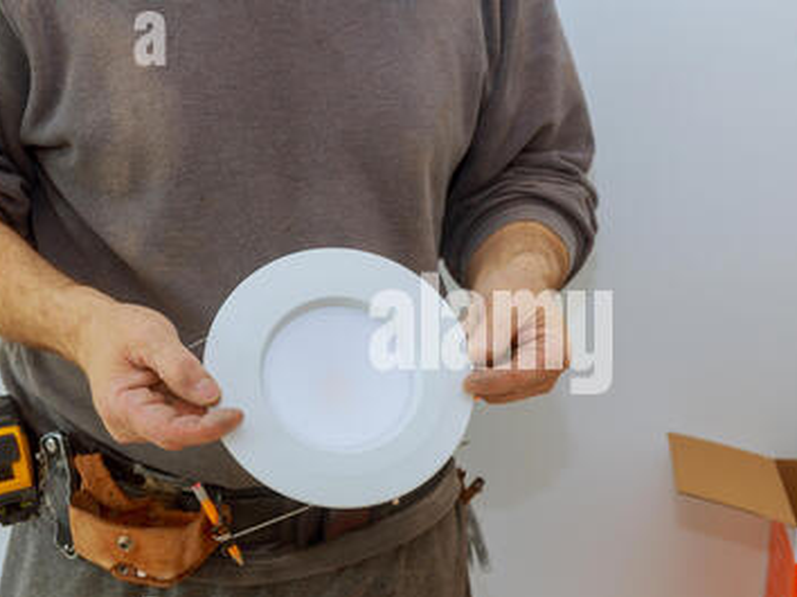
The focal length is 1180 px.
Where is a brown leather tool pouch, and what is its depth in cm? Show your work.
Location: (136, 530)
Opposite edges: (73, 499), (201, 564)
Apparent size = √((201 − 73)² + (564 − 499)²) = 144 px
Real size ≈ 11.0 cm
Depth = focal length × real size / apparent size = 1180 × 11.0 / 144 = 90.1 cm
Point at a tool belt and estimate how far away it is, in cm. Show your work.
Location: (169, 514)
Opposite edges: (43, 501), (422, 496)
Apparent size = √((422 − 43)² + (501 − 496)²) = 379 px
Real size ≈ 29.1 cm
Depth = focal length × real size / apparent size = 1180 × 29.1 / 379 = 90.6 cm
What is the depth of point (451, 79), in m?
0.933
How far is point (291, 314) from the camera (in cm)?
80.9
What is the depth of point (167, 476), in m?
0.922
